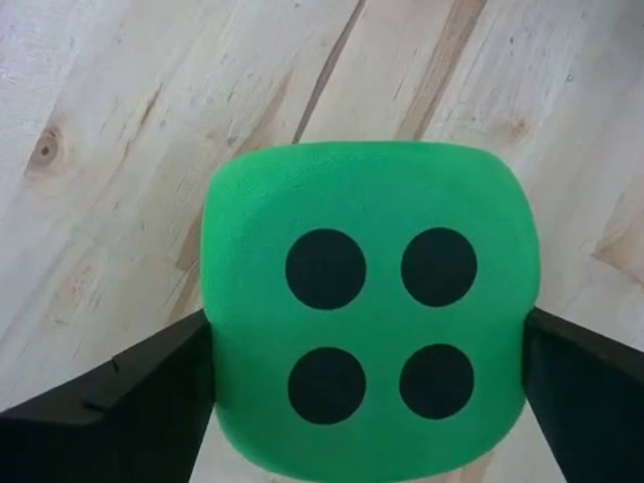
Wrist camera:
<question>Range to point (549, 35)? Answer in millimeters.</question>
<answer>The depth is 174 mm.</answer>
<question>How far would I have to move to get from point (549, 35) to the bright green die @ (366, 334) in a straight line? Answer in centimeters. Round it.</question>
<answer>My estimate is 16 cm.</answer>
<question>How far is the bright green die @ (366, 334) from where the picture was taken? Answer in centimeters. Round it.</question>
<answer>Looks like 9 cm.</answer>
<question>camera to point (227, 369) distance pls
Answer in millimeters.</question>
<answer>Point (227, 369) sits about 91 mm away.</answer>
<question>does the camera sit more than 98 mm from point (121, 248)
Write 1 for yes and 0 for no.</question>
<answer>1</answer>
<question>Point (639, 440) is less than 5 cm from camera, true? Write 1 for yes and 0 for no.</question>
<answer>0</answer>
